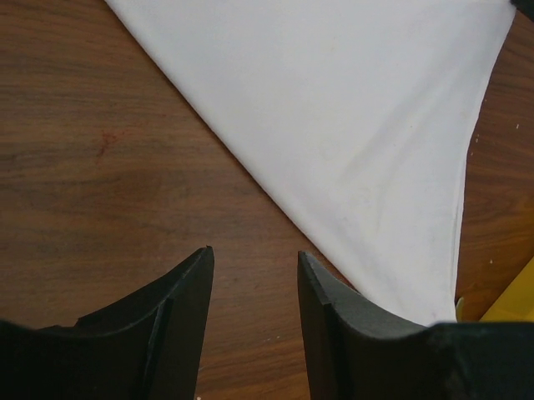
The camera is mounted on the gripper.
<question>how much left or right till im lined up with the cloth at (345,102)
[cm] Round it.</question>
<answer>Roughly 8 cm right for the cloth.</answer>
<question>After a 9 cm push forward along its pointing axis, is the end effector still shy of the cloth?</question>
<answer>Yes.</answer>
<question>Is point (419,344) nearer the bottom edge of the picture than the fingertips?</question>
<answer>Yes.</answer>
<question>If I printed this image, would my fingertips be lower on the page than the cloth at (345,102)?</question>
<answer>Yes.</answer>
